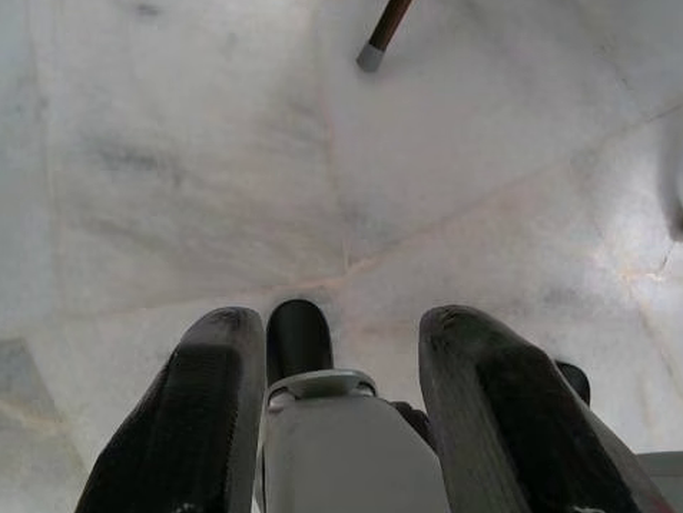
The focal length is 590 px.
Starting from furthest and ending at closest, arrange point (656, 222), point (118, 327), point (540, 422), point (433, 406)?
point (656, 222), point (118, 327), point (433, 406), point (540, 422)

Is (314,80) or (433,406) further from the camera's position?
(314,80)

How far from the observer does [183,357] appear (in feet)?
0.255

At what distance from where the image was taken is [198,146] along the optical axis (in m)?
0.648

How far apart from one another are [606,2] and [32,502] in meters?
0.862

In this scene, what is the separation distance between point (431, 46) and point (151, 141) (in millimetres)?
335

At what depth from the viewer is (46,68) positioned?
0.639 m

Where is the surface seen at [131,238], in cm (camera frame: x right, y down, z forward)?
(-23.2, -1.9, 63.1)

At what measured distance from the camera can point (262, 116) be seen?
0.658 meters

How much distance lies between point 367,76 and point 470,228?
0.207 metres

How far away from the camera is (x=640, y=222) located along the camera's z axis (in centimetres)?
70.0

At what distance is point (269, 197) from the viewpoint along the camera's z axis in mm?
650

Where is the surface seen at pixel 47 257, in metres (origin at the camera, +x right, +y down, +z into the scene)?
(-0.322, 0.001, 0.621)

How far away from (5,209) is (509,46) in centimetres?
59.8

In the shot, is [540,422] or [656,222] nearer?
[540,422]

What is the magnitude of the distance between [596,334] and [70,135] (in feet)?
2.078

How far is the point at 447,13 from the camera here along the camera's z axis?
2.265ft

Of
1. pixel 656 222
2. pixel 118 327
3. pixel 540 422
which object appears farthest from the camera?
pixel 656 222

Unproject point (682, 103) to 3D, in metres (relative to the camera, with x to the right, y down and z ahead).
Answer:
(0.395, -0.176, 0.716)

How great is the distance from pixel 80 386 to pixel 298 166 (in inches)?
13.37

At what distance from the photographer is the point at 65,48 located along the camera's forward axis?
643 millimetres

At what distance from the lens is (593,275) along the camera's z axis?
2.259 ft
